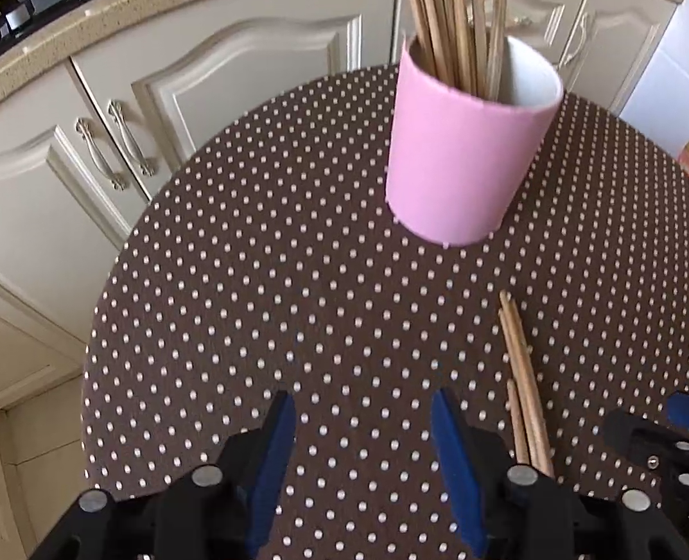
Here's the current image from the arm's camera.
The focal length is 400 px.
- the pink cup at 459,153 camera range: 6.7 inches
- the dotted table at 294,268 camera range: 9.1 inches
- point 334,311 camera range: 8.6 inches
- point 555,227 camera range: 9.6 inches
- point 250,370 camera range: 8.0 inches
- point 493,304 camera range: 8.6 inches
